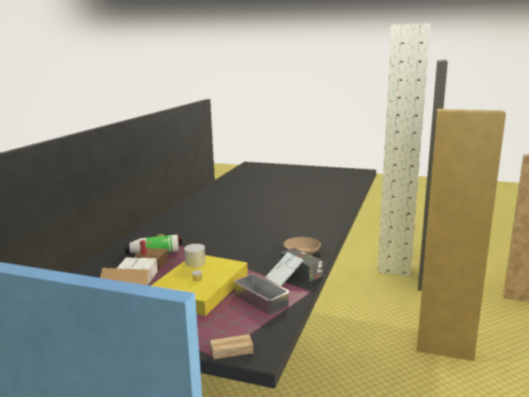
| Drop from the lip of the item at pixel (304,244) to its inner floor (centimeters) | 2.1 cm |
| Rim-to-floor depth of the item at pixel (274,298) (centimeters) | 2.9 cm |
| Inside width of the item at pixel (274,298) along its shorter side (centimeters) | 5.3 cm |
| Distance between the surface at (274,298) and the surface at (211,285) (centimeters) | 13.7 cm |
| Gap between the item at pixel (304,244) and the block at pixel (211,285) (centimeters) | 13.9 cm |
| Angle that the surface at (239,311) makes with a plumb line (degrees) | 90 deg |
